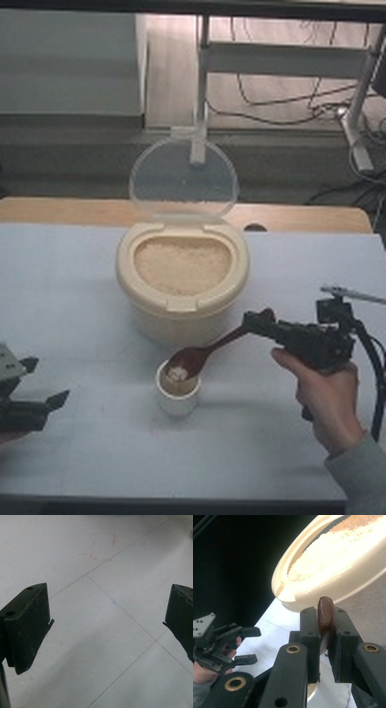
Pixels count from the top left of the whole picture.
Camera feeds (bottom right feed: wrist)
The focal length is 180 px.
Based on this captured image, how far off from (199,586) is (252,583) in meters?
0.311

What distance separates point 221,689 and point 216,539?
1184mm

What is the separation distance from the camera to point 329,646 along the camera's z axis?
0.091 meters

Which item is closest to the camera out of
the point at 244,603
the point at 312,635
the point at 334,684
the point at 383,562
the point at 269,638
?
the point at 312,635

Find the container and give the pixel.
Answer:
(377, 583)

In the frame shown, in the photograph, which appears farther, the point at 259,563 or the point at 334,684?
the point at 259,563

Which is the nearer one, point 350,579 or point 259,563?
point 350,579

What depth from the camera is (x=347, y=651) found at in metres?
0.076

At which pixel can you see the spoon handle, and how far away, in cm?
[325, 603], 9.3 cm

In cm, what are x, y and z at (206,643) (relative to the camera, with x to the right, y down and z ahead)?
(-15.8, 6.1, 35.0)

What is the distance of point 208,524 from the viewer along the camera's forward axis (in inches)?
40.95

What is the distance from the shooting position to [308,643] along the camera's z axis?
7.8cm

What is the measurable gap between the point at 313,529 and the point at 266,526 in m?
1.061

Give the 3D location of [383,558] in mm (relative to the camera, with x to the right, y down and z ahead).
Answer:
(71, -40, 125)

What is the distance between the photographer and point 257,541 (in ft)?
3.913

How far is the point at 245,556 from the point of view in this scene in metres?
1.170

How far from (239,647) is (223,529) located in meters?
0.823

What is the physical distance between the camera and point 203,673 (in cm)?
38.9

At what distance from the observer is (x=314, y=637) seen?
0.077 meters
